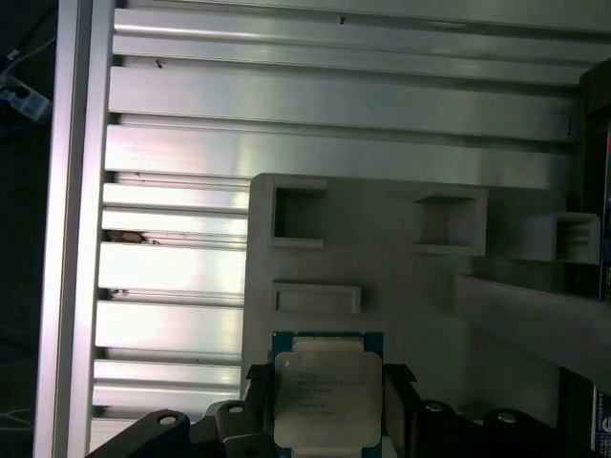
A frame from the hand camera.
Question: how far the surface at (429,153) from the cpu at (325,402)
Answer: about 18.3 cm

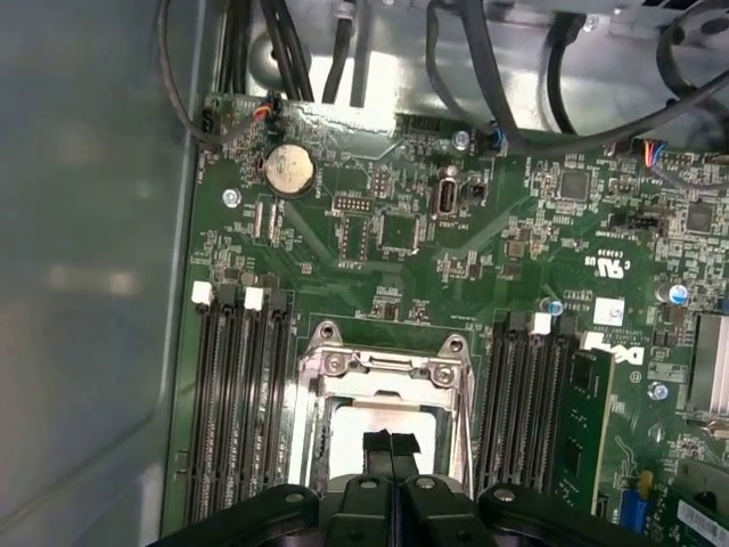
Question: how far the cpu at (344,438) from the surface at (350,78)
Answer: about 16.2 cm

